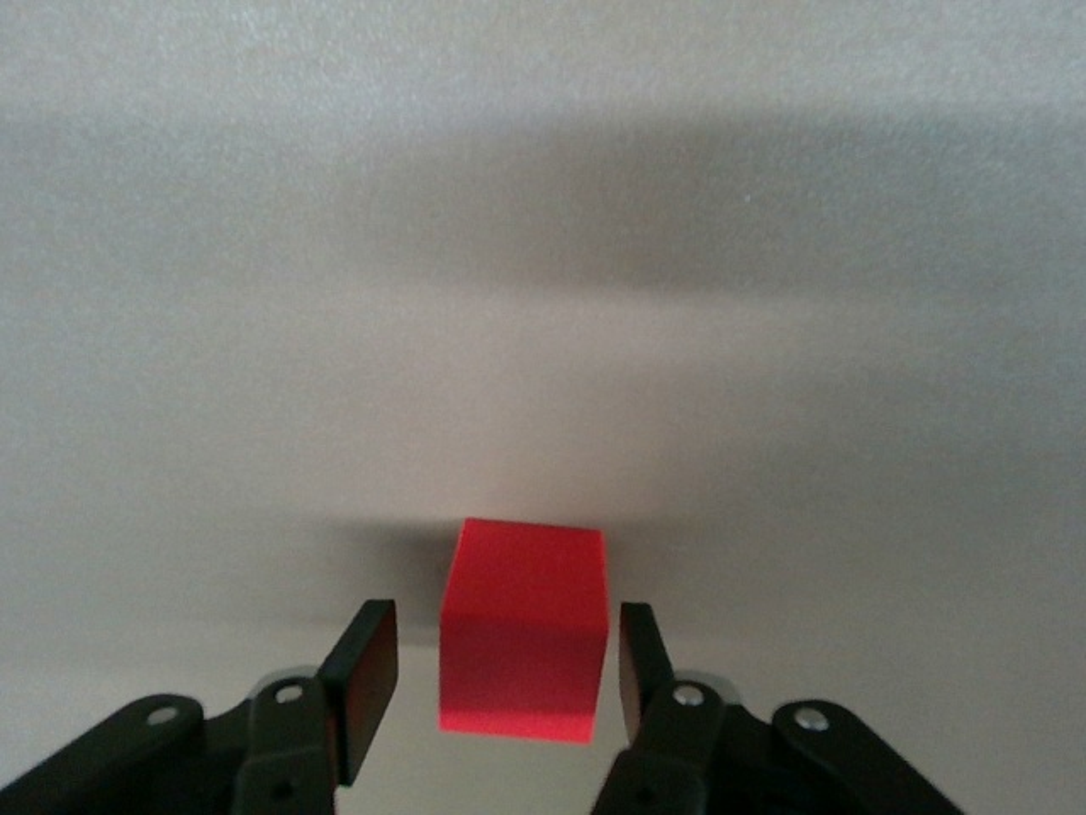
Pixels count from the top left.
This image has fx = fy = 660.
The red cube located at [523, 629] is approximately 34mm in width.
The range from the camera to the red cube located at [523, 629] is 129mm.
